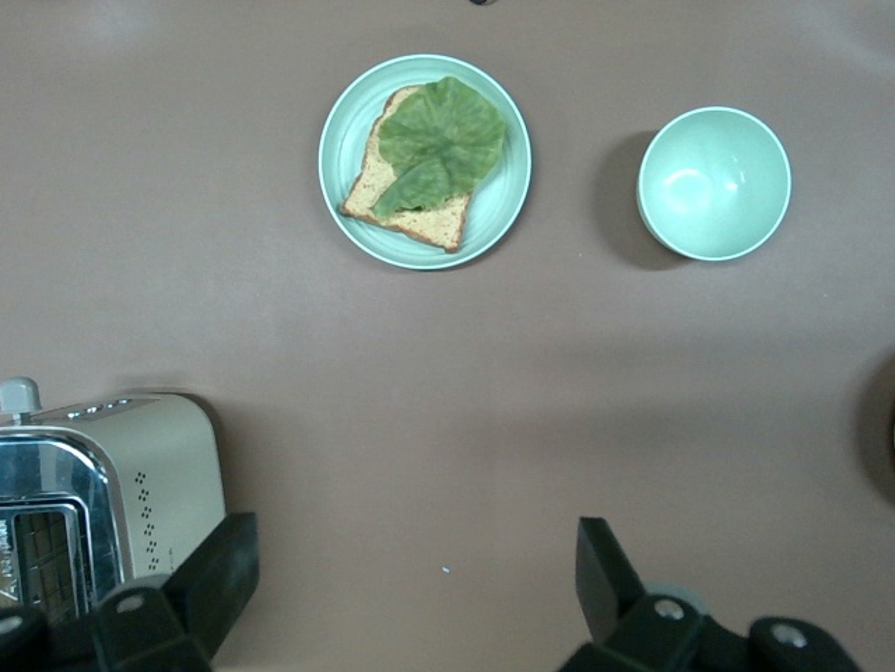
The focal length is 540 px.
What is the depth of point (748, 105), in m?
0.523
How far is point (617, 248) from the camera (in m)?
0.532
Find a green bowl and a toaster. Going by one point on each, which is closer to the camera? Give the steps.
Green bowl: at (712, 182), depth ≈ 51.3 cm
Toaster: at (97, 489), depth ≈ 36.7 cm
Compare the depths: 36.7 < 51.3
Answer: toaster
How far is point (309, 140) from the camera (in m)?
0.528
